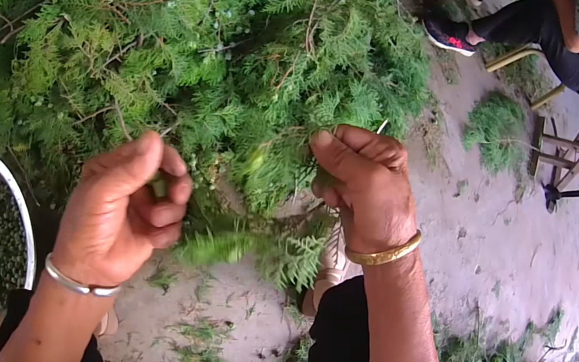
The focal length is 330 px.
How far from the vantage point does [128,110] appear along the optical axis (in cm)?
57.6

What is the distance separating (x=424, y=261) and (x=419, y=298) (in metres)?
0.640

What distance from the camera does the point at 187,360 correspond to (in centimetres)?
62.6

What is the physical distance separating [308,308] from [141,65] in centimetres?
59.4

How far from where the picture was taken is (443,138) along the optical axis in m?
0.859

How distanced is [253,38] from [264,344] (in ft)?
2.139

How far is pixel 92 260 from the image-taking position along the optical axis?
18.1cm

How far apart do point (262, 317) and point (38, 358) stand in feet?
1.875

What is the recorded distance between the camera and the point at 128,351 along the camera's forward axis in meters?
0.593

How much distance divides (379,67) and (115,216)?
27.57 inches

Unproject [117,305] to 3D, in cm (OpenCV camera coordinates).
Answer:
(-36.1, 27.4, 59.4)

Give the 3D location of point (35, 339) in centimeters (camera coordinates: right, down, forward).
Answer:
(-17.3, 11.5, 15.8)

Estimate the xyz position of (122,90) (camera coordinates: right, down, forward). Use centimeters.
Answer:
(-30.6, -17.8, 54.0)

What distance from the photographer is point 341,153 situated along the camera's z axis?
0.234 meters

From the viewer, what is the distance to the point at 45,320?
0.541ft

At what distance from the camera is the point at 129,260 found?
203 millimetres

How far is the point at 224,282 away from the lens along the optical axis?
2.202 ft

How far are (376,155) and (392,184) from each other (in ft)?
0.105
